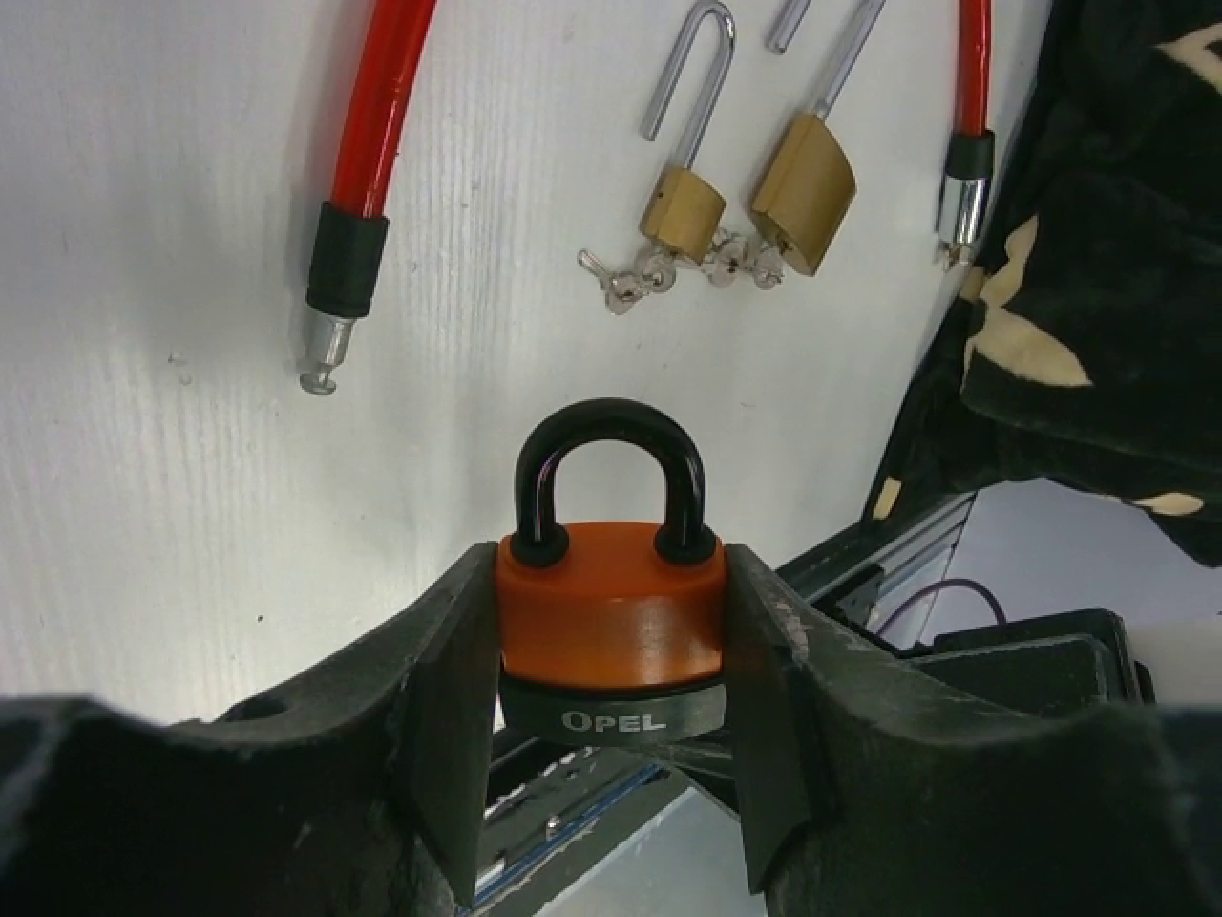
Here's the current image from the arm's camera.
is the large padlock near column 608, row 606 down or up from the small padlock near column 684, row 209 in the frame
down

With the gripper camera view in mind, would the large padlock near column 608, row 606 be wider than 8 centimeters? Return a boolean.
false

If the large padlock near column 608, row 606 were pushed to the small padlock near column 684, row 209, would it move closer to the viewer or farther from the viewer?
farther

